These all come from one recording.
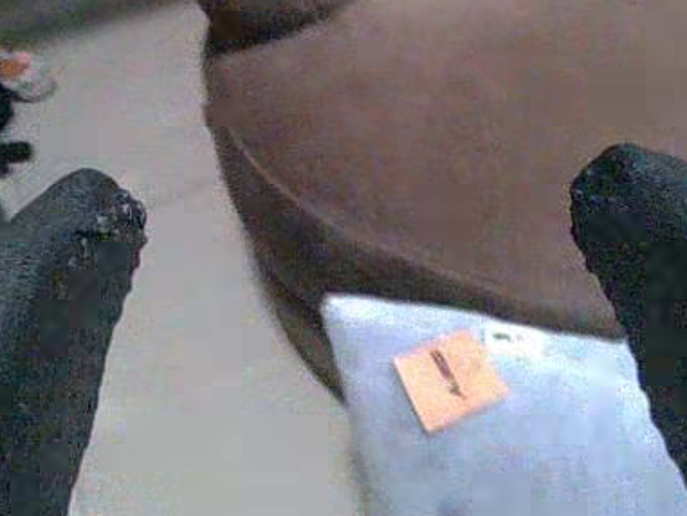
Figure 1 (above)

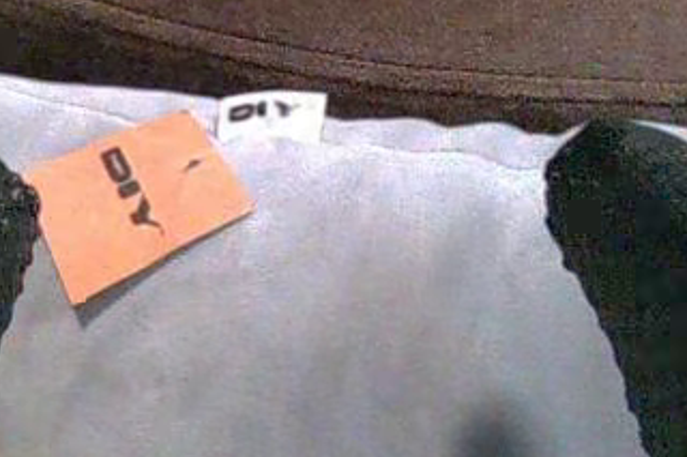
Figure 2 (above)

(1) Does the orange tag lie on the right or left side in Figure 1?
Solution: right
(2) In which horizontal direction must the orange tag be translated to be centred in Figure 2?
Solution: right
